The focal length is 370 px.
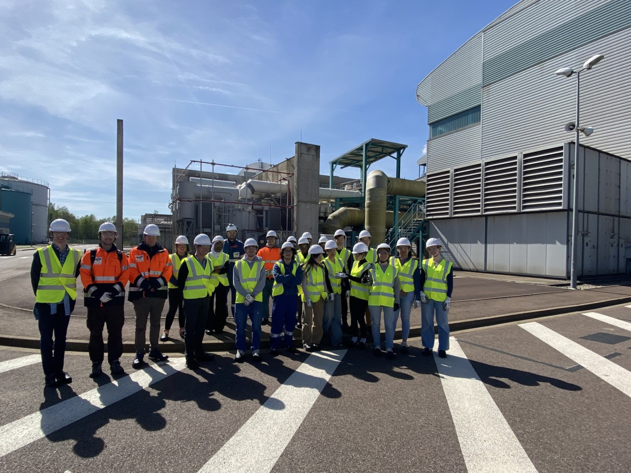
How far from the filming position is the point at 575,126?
14.0 meters

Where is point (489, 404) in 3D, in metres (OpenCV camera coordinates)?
(1.90, 1.85, 4.16)

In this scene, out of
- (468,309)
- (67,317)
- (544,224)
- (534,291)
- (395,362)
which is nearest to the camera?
(67,317)

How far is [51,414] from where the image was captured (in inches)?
140

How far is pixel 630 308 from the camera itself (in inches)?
419

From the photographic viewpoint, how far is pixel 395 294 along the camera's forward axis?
20.1 ft

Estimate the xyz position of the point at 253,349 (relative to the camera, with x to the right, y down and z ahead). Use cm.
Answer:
(-96, 173, 559)

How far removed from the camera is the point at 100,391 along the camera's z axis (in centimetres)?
417

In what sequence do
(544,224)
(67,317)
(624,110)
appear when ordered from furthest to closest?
(624,110), (544,224), (67,317)

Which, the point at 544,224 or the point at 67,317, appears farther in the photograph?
the point at 544,224

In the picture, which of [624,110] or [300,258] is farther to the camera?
[624,110]

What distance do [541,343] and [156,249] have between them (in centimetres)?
681

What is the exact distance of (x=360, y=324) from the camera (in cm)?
644

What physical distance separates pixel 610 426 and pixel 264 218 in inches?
824

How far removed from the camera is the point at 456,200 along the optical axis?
20.4 meters

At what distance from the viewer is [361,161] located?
3465 cm

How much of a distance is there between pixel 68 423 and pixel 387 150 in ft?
103

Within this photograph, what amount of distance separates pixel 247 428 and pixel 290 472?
784 mm

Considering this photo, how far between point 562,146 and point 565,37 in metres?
10.6

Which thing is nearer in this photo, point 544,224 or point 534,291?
point 534,291

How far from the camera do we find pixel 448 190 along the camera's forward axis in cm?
2086

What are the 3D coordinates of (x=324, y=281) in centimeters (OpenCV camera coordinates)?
(13, 75, 611)

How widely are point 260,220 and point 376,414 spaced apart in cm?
2059
